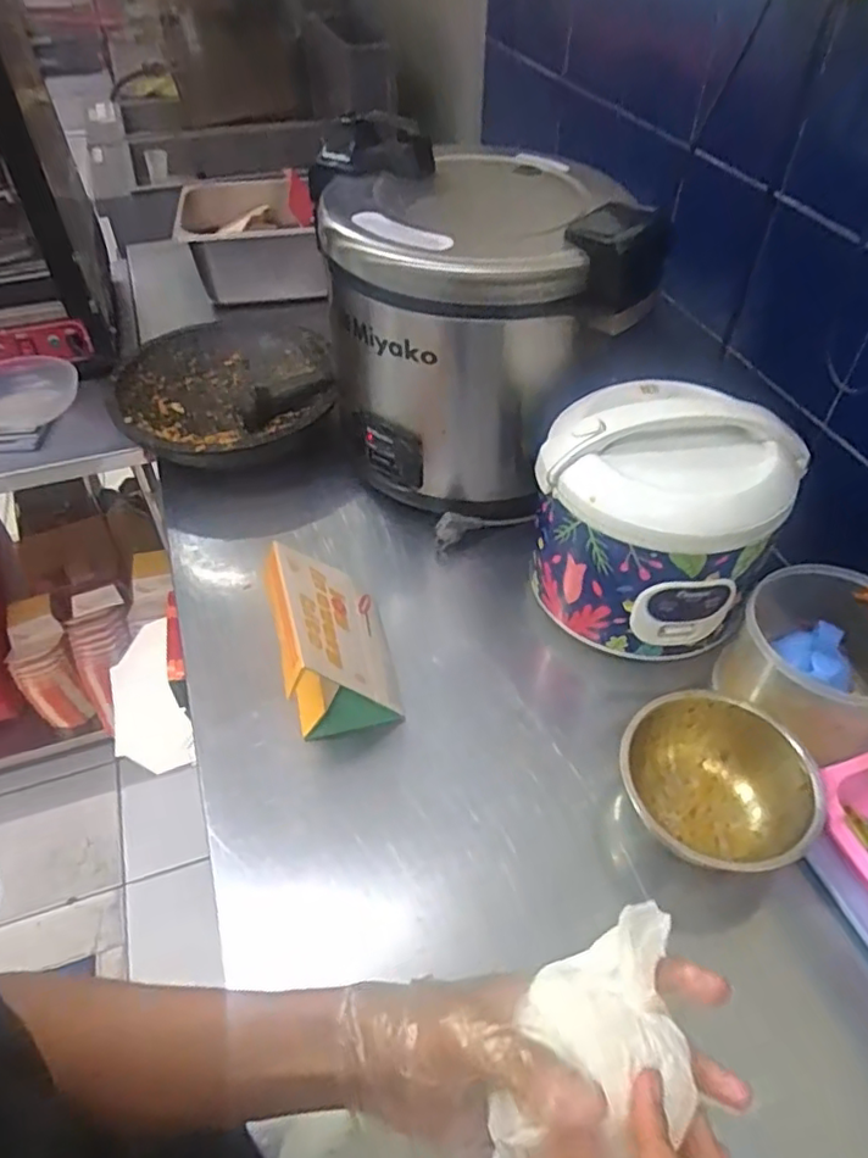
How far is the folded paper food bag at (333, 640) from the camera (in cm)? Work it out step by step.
Opposite edges: (275, 542), (318, 740)
Real span ≈ 22.0 cm
Apparent span = √((318 − 275)² + (740 − 542)²) = 203 px
Focal length ≈ 710 px
Depth = focal length × real span / apparent span = 710 × 22.0 / 203 = 76.9 cm
